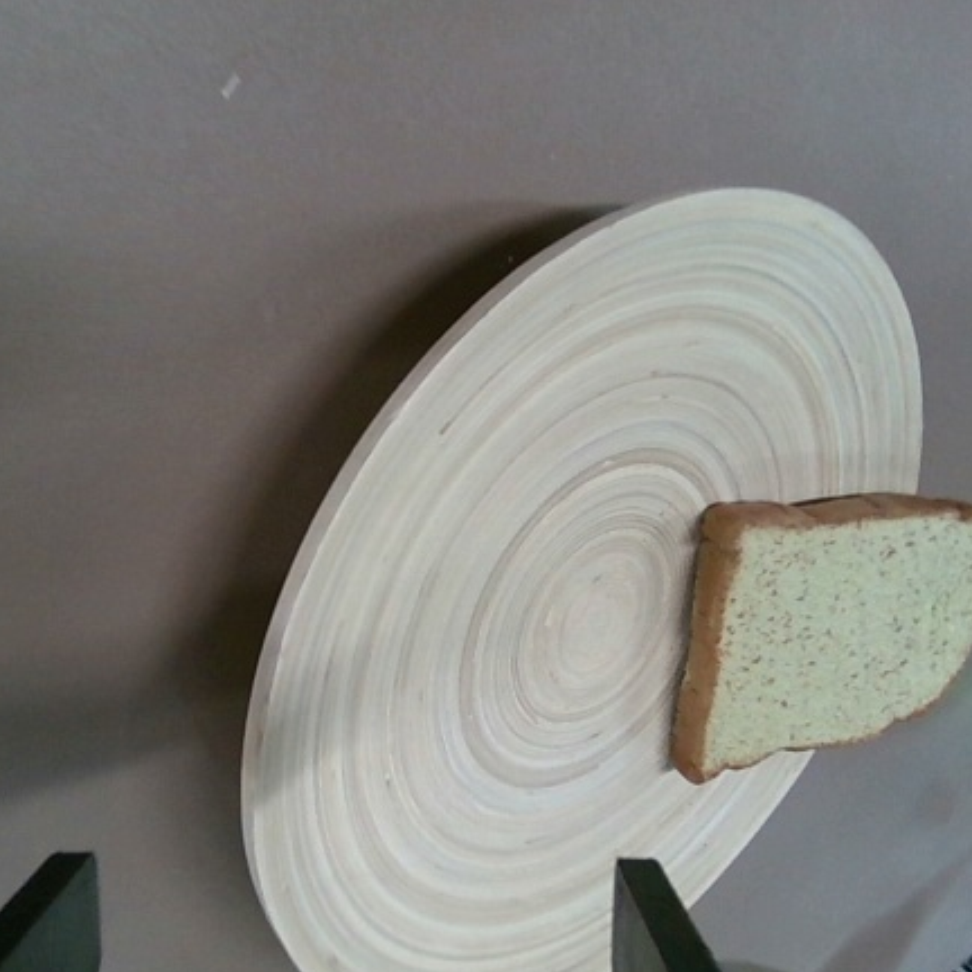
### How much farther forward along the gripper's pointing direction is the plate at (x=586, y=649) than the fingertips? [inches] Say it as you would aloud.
Six inches

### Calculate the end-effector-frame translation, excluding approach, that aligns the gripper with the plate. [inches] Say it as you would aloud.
Right by three inches / up by zero inches

